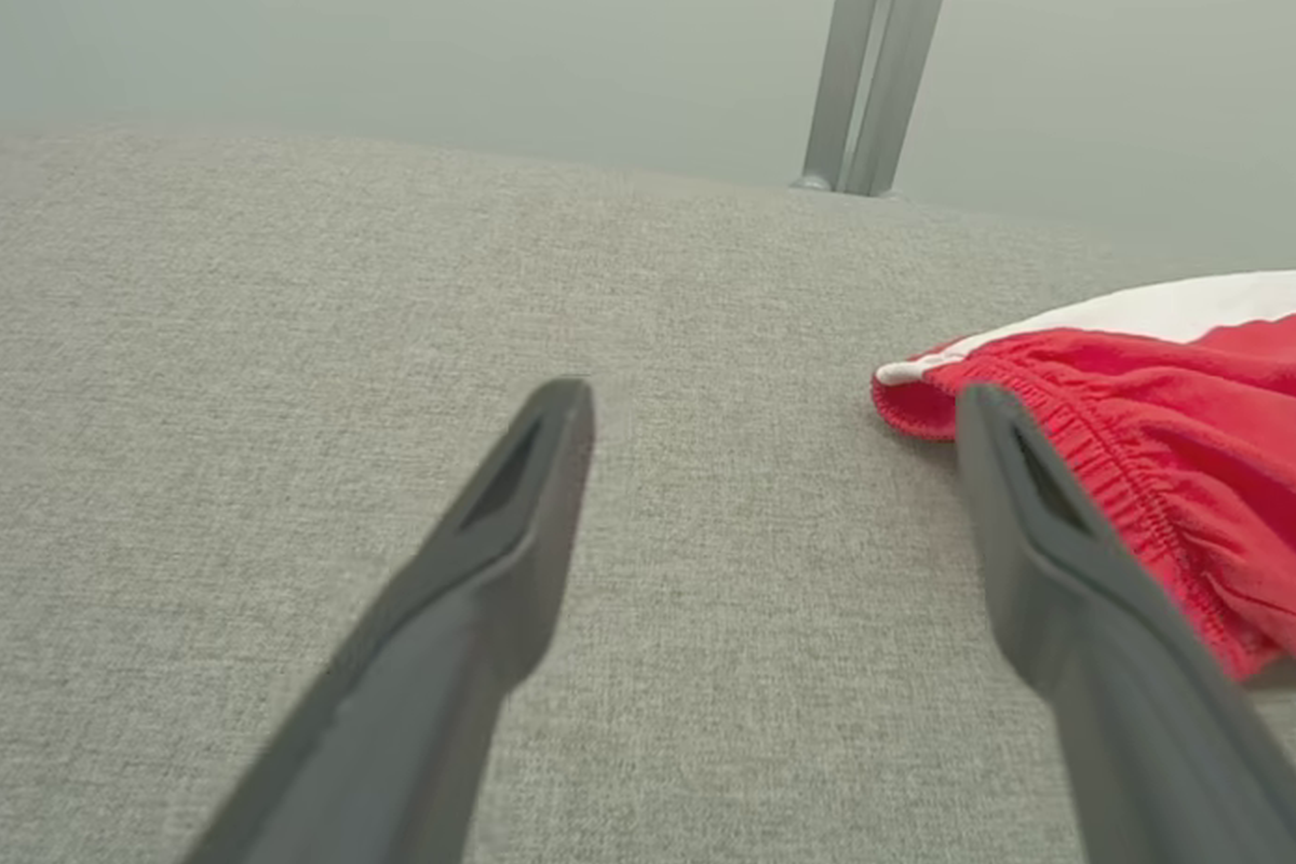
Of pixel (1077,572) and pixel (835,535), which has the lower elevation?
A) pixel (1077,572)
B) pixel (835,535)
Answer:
B
